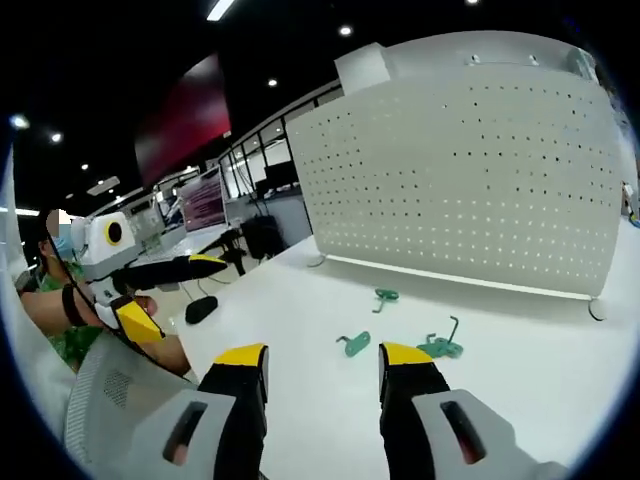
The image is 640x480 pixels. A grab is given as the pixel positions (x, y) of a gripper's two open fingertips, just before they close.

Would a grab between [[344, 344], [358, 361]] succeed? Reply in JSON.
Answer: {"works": true}

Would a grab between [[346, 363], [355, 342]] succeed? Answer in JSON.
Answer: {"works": false, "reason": "slips"}

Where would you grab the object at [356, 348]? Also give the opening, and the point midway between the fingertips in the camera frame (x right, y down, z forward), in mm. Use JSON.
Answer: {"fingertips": [[339, 359], [373, 332]], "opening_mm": 66, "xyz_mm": [48, 139, 274]}

